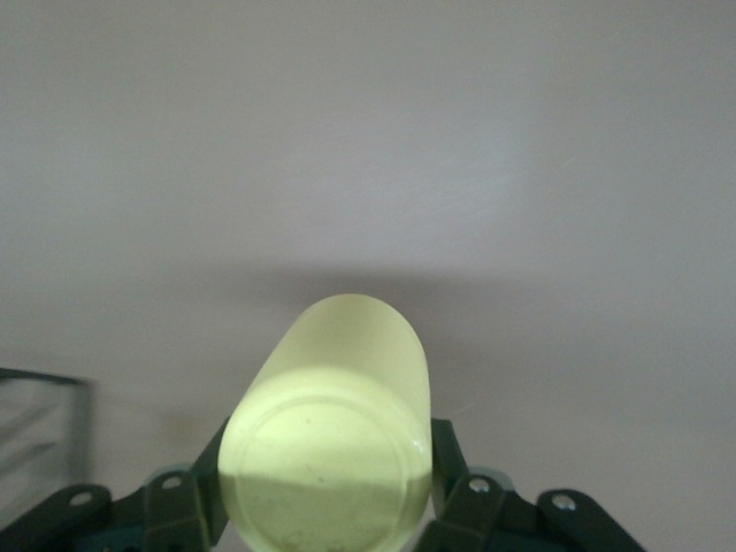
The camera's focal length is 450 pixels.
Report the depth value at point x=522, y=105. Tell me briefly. The depth at point x=522, y=105 is 33.1 centimeters.
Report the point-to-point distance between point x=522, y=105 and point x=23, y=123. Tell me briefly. Point x=522, y=105 and point x=23, y=123 are 39.2 centimeters apart.
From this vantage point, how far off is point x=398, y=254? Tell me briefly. In camera coordinates, point x=398, y=254 has a depth of 34.5 centimeters.
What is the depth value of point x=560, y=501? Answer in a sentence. In this image, the depth of point x=560, y=501 is roughly 10.4 centimeters.
